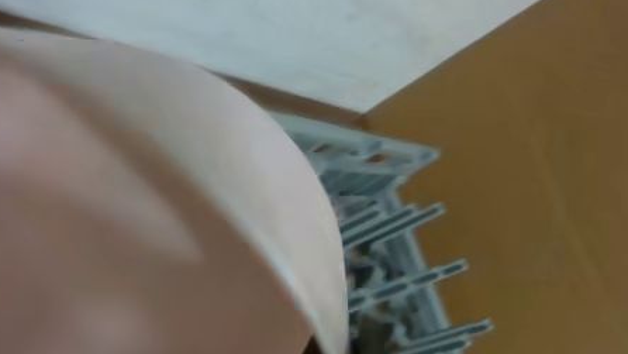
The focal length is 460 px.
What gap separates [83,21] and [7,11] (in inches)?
1.59

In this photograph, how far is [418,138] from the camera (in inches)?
21.22

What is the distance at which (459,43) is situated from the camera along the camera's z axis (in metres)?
0.503

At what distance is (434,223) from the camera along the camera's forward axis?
0.516 metres

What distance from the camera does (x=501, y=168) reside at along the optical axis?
481mm

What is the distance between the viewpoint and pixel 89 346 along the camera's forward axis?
0.143m

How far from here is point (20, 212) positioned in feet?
0.448

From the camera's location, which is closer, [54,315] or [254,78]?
[54,315]

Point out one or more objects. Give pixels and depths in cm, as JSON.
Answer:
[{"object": "grey rack", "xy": [410, 260], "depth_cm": 42.6}, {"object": "pink bowl", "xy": [73, 232], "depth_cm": 14.0}]

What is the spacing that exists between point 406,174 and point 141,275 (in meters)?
0.330

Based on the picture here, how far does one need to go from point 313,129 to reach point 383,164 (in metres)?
0.105

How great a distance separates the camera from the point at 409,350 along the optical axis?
1.189 ft

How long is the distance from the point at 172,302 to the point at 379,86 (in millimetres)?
438

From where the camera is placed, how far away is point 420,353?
360mm

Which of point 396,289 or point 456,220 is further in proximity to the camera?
point 456,220

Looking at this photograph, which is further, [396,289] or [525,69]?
[525,69]

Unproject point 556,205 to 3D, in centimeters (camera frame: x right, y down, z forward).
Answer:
(24.5, 2.8, 44.7)

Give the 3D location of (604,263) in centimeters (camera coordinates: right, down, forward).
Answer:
(27.9, 8.2, 41.9)
